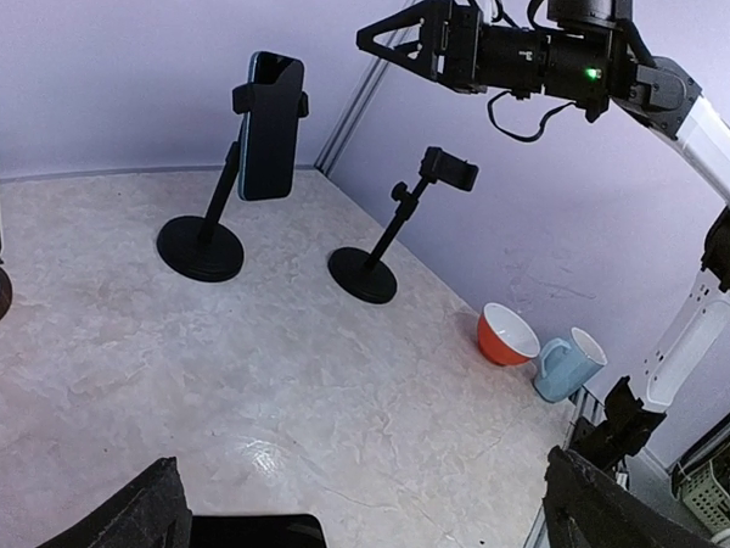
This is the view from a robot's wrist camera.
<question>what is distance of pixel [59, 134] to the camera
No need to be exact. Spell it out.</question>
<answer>Forty-five centimetres</answer>
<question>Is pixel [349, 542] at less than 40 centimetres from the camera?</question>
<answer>Yes</answer>
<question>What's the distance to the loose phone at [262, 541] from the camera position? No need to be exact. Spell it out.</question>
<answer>Twenty-seven centimetres</answer>
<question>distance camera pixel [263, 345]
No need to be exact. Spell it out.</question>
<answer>Forty-five centimetres</answer>
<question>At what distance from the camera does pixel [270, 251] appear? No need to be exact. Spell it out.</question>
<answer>Fifty-nine centimetres</answer>
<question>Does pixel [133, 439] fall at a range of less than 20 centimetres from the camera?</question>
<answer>No</answer>
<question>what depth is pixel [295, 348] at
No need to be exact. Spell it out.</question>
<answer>Forty-seven centimetres</answer>
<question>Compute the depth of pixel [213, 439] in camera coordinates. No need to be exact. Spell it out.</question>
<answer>Thirty-three centimetres</answer>
